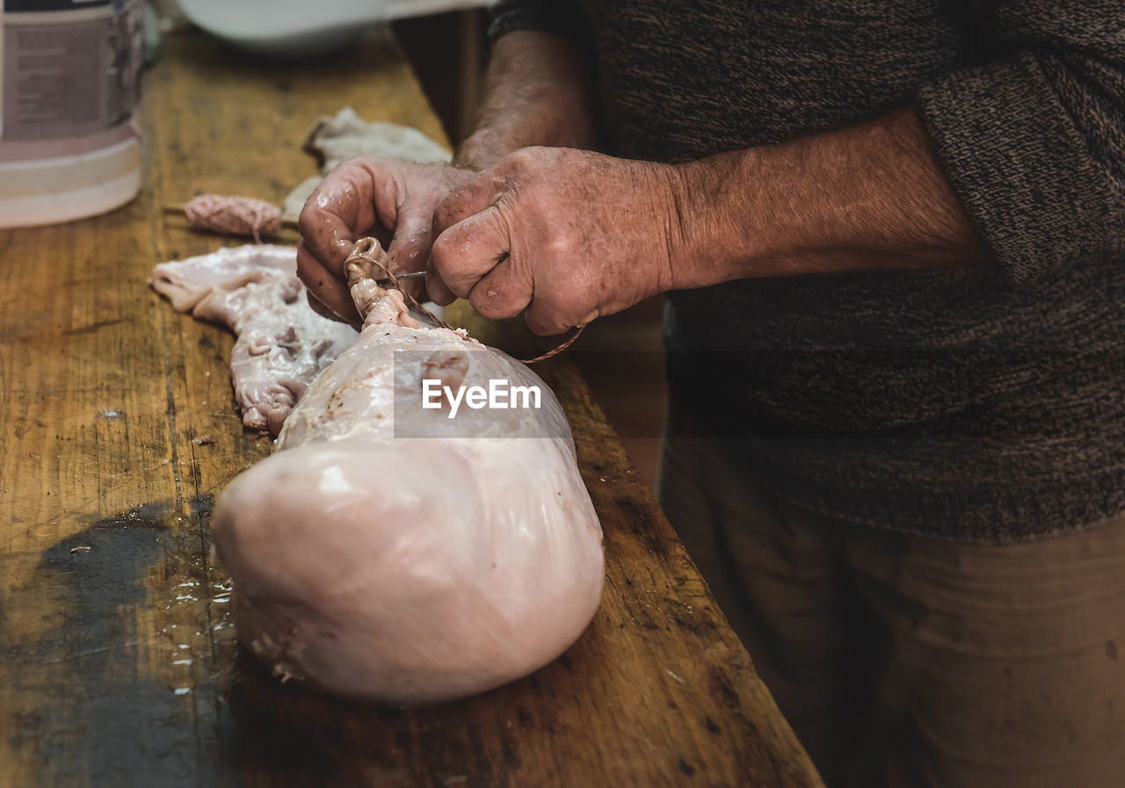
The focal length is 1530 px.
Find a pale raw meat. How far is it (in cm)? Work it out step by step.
Location: (410, 527)
Edge pixels: (357, 696), (471, 342)
Size in pixels = √((471 - 357)² + (696 - 342)²) = 372 px
Physical size ≈ 17.0 cm
Depth = focal length × physical size / size in pixels = 1530 × 17.0 / 372 = 69.9 cm
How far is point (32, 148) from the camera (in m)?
1.022
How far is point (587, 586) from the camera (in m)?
0.725
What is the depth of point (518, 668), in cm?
70.8
